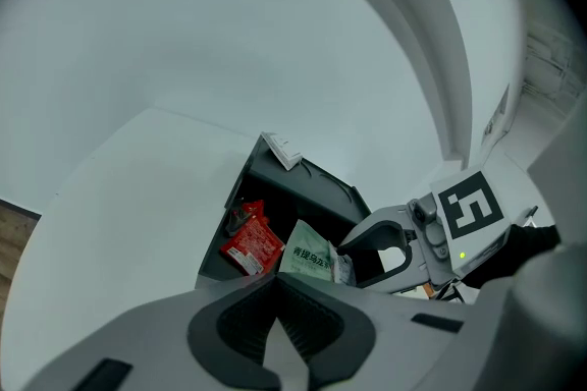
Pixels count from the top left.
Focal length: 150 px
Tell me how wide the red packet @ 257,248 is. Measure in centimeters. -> It measures about 6.1 centimeters.
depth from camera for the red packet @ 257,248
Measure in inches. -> Approximately 7.0 inches.
